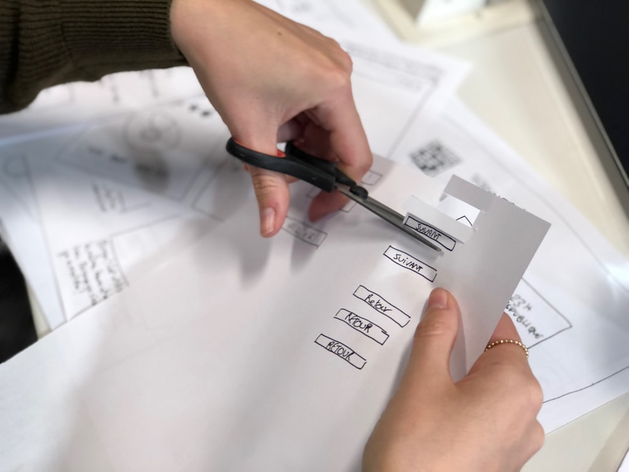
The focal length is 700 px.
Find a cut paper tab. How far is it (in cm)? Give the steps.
Position in the image: (435, 223)
Edges: (404, 206), (467, 240)
Size in pixels = √((467 - 404)² + (240 - 206)²) = 72 px
Actual size ≈ 4.1 cm
Distance from the camera = focal length × actual size / size in pixels = 700 × 4.1 / 72 = 39.9 cm
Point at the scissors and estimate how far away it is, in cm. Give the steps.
Position in the image: (322, 179)
Edges: (230, 138), (439, 249)
Size in pixels = √((439 - 230)² + (249 - 138)²) = 237 px
Actual size ≈ 15.0 cm
Distance from the camera = focal length × actual size / size in pixels = 700 × 15.0 / 237 = 44.3 cm
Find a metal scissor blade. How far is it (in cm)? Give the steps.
Position in the image: (387, 215)
Edges: (338, 185), (440, 249)
Size in pixels = √((440 - 338)² + (249 - 185)²) = 120 px
Actual size ≈ 7.4 cm
Distance from the camera = focal length × actual size / size in pixels = 700 × 7.4 / 120 = 43.2 cm
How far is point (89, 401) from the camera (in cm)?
43.1
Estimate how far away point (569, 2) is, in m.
0.534
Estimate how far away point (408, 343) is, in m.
0.394
